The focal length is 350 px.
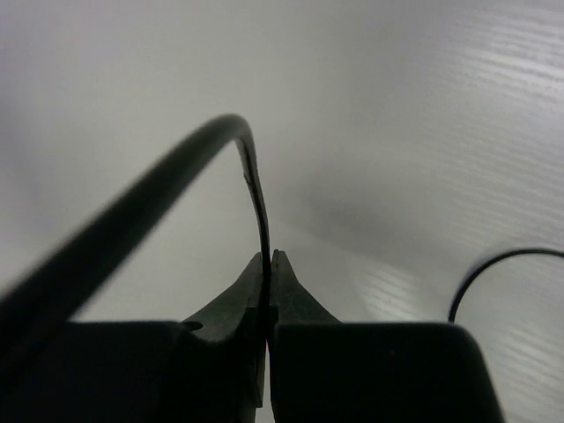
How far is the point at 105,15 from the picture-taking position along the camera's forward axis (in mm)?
216

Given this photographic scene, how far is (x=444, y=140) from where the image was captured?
0.151 meters

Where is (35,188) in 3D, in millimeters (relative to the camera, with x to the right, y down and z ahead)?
(-203, -21, 281)

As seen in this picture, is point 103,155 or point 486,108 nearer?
point 486,108

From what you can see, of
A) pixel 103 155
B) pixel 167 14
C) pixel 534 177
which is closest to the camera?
pixel 534 177

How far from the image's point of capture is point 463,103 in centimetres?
14.6

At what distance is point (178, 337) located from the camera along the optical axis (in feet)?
0.111

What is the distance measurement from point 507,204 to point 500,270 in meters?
0.030

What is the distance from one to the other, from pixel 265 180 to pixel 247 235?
0.116 feet

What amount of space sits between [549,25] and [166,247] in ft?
0.742

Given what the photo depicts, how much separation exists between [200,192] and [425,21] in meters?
0.146

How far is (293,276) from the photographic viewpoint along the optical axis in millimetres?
112

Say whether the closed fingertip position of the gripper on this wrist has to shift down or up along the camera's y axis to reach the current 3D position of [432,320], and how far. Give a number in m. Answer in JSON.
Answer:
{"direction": "down", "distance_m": 0.033}

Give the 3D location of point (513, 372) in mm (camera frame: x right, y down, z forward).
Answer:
(105, 73, 158)

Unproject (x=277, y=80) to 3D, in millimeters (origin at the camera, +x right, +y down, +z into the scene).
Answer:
(-3, -68, 178)

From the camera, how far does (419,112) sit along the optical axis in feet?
0.503

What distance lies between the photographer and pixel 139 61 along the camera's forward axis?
8.35 inches

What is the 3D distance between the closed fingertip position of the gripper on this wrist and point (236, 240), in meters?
0.063

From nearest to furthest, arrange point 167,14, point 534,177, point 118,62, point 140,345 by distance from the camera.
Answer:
point 140,345 → point 534,177 → point 167,14 → point 118,62

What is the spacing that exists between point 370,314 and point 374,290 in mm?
14

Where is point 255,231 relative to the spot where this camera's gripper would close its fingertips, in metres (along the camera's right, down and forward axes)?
(-0.011, -0.009, 0.052)

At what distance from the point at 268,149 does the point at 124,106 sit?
108 mm

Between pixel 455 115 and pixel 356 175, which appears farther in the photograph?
pixel 356 175

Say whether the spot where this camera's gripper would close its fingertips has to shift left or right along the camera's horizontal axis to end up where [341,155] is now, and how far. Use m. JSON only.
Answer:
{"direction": "right", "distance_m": 0.034}

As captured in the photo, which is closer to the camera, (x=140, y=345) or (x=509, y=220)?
(x=140, y=345)

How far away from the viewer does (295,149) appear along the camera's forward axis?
181 mm

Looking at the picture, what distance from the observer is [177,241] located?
228 mm
